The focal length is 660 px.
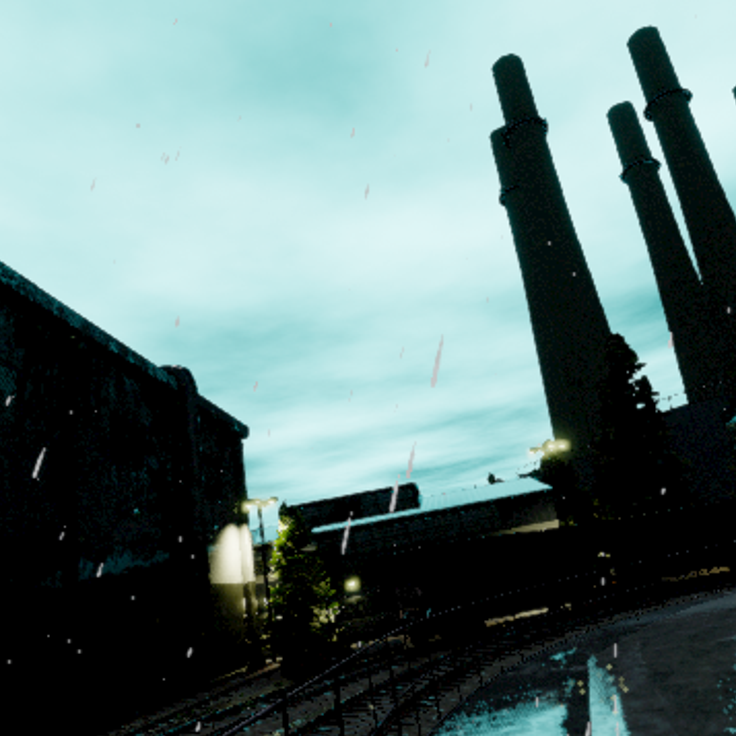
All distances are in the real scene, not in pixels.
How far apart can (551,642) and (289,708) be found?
398 inches

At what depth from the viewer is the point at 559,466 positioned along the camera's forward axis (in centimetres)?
6135

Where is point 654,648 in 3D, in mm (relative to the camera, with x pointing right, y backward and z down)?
(7753, -17349, 7614)

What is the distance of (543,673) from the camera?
1805 cm

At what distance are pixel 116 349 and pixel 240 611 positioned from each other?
20438mm

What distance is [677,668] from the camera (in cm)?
1400

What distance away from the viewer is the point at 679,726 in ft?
31.8

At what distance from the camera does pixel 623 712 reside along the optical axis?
36.9 feet

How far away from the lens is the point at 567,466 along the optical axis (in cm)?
6086

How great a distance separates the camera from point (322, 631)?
44.0 meters

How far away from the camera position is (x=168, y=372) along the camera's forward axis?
37.1 m

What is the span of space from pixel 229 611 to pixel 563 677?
28359 millimetres

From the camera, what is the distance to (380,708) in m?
16.8

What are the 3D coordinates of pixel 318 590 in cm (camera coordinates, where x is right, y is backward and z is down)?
(-317, -4432, 1489)

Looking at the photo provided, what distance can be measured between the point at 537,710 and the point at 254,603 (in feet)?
110

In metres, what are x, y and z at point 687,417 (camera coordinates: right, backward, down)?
(27.39, -54.58, 4.39)

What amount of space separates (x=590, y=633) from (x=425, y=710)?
40.3ft

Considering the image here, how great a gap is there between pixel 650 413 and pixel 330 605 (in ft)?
95.0
